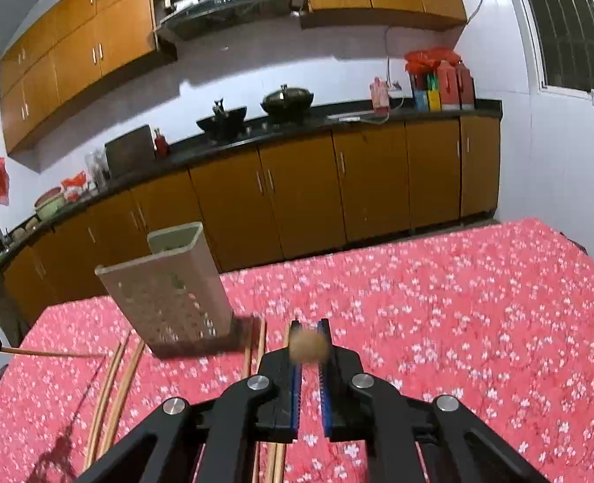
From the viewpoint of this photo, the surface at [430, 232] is 163.3 centimeters away.
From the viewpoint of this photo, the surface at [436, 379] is 21.6 centimeters away.
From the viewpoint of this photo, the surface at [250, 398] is 6.5 centimeters away.
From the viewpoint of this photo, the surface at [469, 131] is 134.9 centimeters away.
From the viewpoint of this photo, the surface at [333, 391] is 6.9 centimeters away.
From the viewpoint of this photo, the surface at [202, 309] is 28.2 centimeters away.
